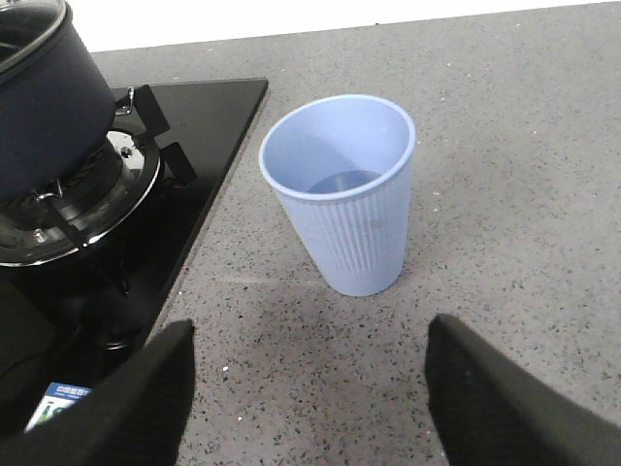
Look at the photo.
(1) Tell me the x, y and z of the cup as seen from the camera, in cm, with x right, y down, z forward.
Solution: (1.3, -3.8, 29.0)
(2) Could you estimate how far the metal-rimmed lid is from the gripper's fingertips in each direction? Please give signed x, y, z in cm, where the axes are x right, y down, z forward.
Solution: (-22.2, -18.8, 25.5)
